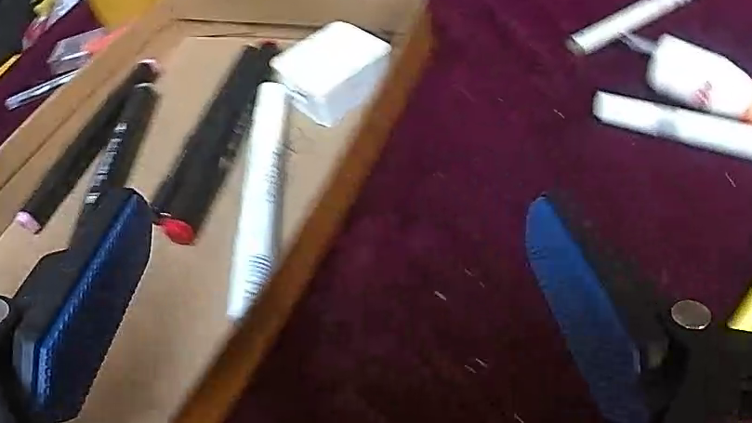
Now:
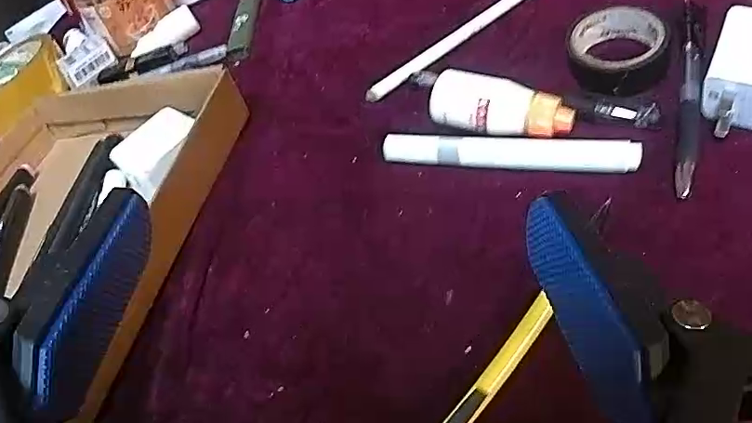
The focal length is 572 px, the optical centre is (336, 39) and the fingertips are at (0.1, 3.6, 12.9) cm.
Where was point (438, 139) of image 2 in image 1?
[654, 107]
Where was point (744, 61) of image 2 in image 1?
out of view
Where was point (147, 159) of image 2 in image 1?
[326, 76]
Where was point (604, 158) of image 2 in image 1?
out of view
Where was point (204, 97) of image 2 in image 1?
[405, 15]
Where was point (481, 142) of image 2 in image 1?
[697, 119]
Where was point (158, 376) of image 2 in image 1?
[324, 332]
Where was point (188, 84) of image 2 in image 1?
out of view
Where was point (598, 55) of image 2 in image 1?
out of view
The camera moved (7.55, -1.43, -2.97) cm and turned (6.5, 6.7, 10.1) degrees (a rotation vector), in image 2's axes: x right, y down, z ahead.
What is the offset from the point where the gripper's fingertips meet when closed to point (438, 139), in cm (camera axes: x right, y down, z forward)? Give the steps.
Same point in image 1: (654, 107)
Lens distortion: too large to triangulate
Depth ≈ 27.3 cm
Right of the camera ≈ 5.0 cm
Down from the camera ≈ 4.9 cm
From the fingertips = (right, down, depth) - fingertips = (5.0, 4.9, 27.3) - (0.1, 3.6, 12.9) = (4.9, 1.3, 14.4) cm
Between the fingers? no
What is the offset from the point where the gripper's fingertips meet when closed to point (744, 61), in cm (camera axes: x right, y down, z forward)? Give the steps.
Same point in image 1: out of view, so can't triangulate
Depth ≈ 21.1 cm
Right of the camera ≈ 18.5 cm
Down from the camera ≈ 1.0 cm
From the fingertips = (right, down, depth) - fingertips = (18.5, 1.0, 21.1) - (0.1, 3.6, 12.9) = (18.4, -2.6, 8.2) cm
Between the fingers? no
